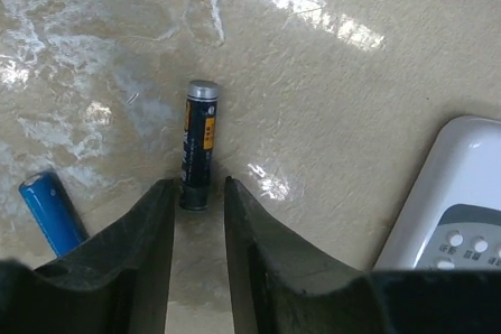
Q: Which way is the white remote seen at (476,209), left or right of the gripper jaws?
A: right
